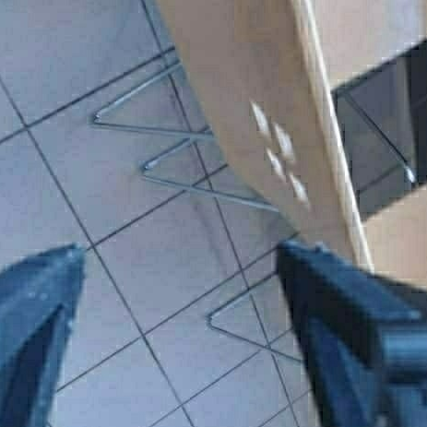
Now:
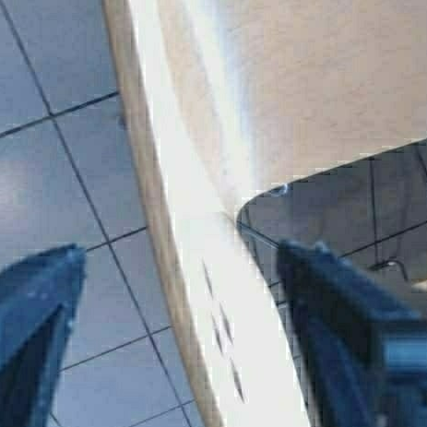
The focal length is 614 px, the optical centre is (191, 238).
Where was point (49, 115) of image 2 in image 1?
[23, 127]
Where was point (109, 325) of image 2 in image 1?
[103, 330]
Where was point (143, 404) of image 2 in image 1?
[146, 408]
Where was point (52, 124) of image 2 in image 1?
[27, 136]
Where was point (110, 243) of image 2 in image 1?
[94, 246]
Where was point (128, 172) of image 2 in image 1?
[102, 173]
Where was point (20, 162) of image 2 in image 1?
[2, 177]
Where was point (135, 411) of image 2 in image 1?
[139, 418]
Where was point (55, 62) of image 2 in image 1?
[24, 75]
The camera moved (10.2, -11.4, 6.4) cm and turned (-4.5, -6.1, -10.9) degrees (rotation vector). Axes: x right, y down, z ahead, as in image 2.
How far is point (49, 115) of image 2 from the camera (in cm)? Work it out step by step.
Same point in image 1: (23, 127)
Lens distortion: small
Without the rotation = (23, 127) rotated by (4.5, 6.1, 10.9) degrees = (117, 56)
Parallax in x = 117 − 49 = 68 px
Pixels from centre = 117 − 191 = -74 px
Depth = (focal length × move right − pixels from centre × move ahead) / parallax = (614 × 10.2 − (-74) × 6.4) / 68 = (6262.8 − (-473.6)) / 68 = 6736.4 / 68 = 99.1 cm
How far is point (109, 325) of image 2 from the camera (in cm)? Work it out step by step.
Same point in image 1: (103, 330)
Lens distortion: small
Without the rotation = (103, 330) rotated by (4.5, 6.1, 10.9) degrees = (158, 269)
Parallax in y = 269 − 325 = -56 px
Pixels from centre = 269 − 238 = 31 px
Depth = (focal length × move down − pixels from centre × move ahead) / parallax = (614 × (-11.4) − 31 × 6.4) / (-56) = (-6999.6 − 198.4) / (-56) = -7198 / (-56) = 128.5 cm
